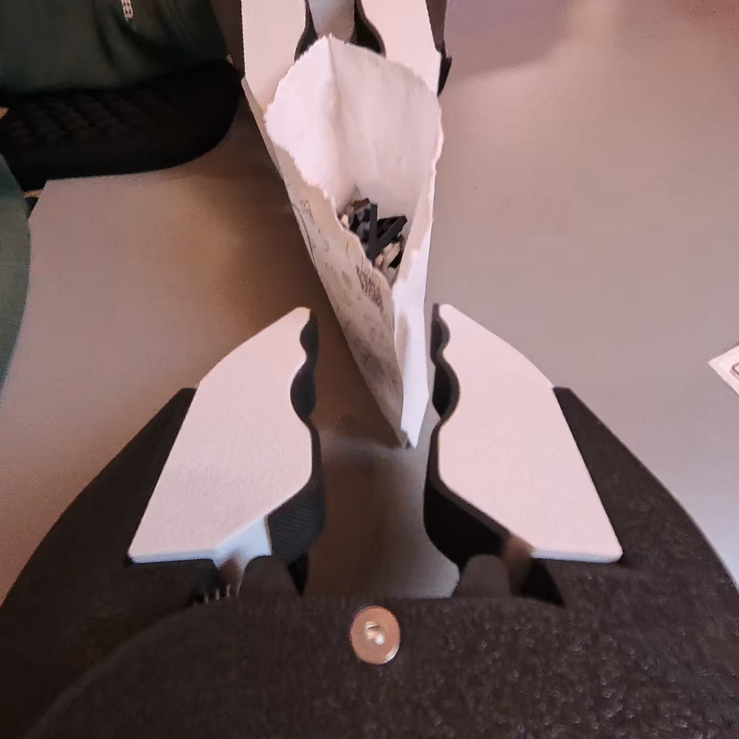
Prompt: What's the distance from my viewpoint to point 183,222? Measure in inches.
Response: 9.8 inches.

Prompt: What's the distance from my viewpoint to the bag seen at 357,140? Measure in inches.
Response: 6.0 inches.

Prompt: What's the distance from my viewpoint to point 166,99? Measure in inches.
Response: 10.9 inches.

